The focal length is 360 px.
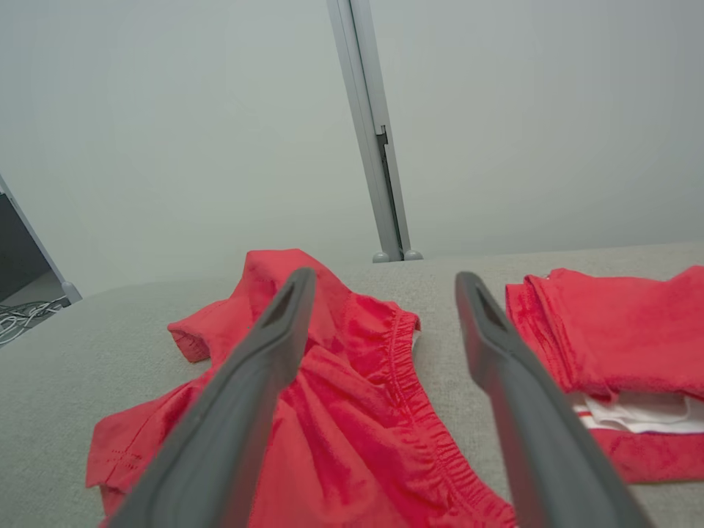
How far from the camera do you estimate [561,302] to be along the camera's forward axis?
252 millimetres

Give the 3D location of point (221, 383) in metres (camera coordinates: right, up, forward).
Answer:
(-0.025, -0.023, 0.071)

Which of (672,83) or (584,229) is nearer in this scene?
(672,83)

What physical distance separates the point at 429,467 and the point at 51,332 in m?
0.560

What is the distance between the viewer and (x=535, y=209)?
63.9 cm

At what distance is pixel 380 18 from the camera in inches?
22.49

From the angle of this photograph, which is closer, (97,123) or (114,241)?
(97,123)

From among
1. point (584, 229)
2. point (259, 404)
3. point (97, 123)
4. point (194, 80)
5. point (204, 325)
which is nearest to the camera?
point (259, 404)

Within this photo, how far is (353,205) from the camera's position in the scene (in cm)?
75.1

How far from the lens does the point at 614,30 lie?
47.7 centimetres

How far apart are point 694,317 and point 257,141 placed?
0.734m

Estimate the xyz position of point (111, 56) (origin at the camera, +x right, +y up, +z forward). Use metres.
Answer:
(-0.487, 0.420, 0.747)

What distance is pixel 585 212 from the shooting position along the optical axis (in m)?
0.614

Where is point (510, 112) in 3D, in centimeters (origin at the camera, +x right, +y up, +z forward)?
(26.7, 25.7, 57.6)

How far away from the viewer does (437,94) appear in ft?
1.964

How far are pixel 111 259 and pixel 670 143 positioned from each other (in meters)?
1.309

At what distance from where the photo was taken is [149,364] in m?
0.372

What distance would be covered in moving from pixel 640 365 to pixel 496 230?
1.749 feet

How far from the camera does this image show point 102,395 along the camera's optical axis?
0.345 m

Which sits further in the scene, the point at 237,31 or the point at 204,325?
the point at 237,31

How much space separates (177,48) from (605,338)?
82.9 cm

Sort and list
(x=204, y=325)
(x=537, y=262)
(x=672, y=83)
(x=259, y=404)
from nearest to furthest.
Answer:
1. (x=259, y=404)
2. (x=204, y=325)
3. (x=537, y=262)
4. (x=672, y=83)
